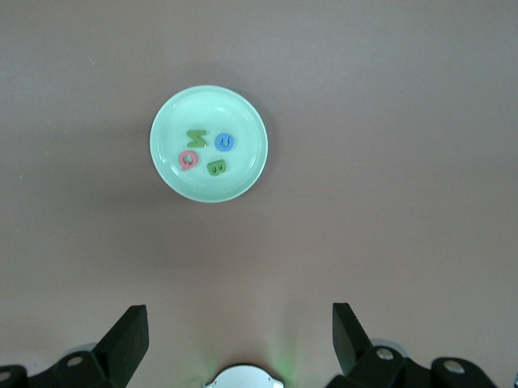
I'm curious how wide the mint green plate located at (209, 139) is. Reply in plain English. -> Maybe 197 millimetres.
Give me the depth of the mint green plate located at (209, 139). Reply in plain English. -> Looks like 548 millimetres.
